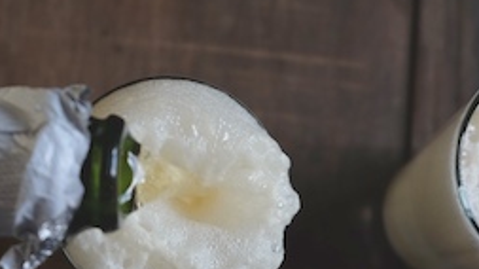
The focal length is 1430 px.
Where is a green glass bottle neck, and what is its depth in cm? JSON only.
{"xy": [108, 177], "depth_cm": 34.5}
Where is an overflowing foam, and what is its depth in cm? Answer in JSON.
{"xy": [192, 203], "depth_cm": 40.6}
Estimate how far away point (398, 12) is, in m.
0.494
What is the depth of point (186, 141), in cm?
39.7
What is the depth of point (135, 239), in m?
0.398
